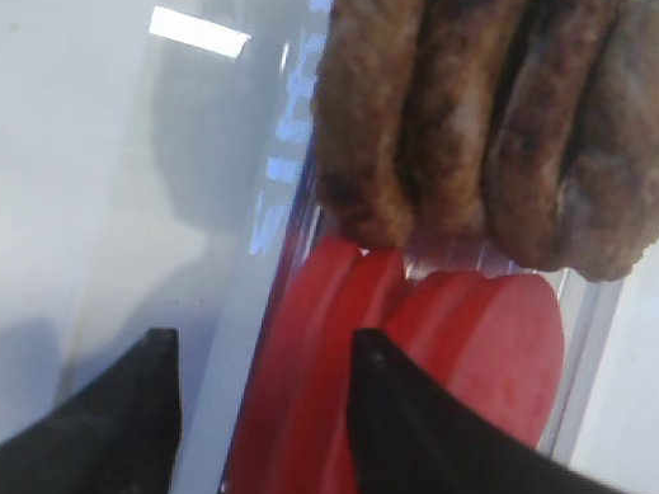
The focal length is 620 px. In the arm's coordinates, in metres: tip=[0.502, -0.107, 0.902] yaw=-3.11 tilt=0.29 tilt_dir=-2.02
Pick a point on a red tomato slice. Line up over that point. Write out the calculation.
Red tomato slice: at (300, 316)
Going straight down, the gripper lands at: (265, 372)
Gap right in the picture ≈ 0.007 m
Gap up in the picture ≈ 0.010 m
Picture right, in the arm's axes = (cos(yaw), sin(yaw)) = (cos(-3.11), sin(-3.11)) = (-1.000, -0.032)
Picture up, in the arm's axes = (-sin(yaw), cos(yaw)) = (0.032, -1.000)
Move = gap right × picture right + gap up × picture up = 0.007 × (-1.000, -0.032) + 0.010 × (0.032, -1.000) = (-0.007, -0.010) m
Goal = tip + move = (0.502, -0.107) + (-0.007, -0.010) = (0.495, -0.117) m
Distance to move = √((-0.007)² + (-0.010)²) = 0.012 m
Already lined up (within 0.02 m)? 0.012 < 0.02, so yes
